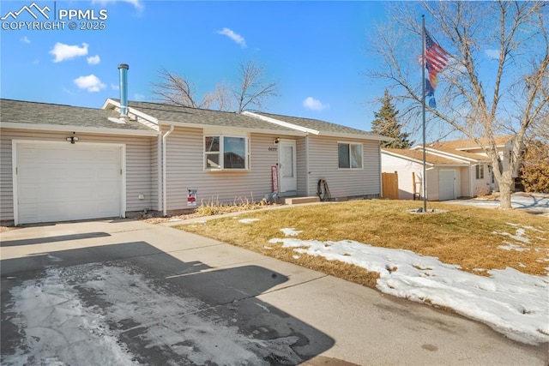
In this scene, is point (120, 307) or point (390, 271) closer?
point (120, 307)

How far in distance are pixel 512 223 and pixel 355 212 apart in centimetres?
394

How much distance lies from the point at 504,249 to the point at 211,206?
822 centimetres

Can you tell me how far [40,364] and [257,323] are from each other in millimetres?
1738

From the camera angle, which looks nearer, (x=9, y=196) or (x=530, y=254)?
(x=530, y=254)

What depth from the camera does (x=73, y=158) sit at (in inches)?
387

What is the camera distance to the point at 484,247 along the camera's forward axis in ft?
20.4

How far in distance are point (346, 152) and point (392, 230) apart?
8.62 meters

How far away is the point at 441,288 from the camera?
4.20m

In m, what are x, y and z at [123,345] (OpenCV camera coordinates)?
(-1.23, 1.32, 2.72)

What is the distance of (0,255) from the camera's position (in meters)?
5.59

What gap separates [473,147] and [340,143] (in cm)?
2065

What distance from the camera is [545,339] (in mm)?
3002

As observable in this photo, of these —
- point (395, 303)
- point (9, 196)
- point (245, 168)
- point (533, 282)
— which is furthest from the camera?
point (245, 168)

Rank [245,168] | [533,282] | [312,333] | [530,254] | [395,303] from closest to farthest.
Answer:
1. [312,333]
2. [395,303]
3. [533,282]
4. [530,254]
5. [245,168]

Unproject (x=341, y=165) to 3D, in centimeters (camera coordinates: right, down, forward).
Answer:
(309, -83, 1530)

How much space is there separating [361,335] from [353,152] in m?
13.5

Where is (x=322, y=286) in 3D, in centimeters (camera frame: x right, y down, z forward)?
(63, 137, 439)

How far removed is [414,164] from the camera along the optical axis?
2216cm

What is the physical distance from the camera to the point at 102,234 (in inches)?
303

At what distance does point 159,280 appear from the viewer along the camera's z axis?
4.46 metres

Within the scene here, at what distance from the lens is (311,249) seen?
6070 millimetres
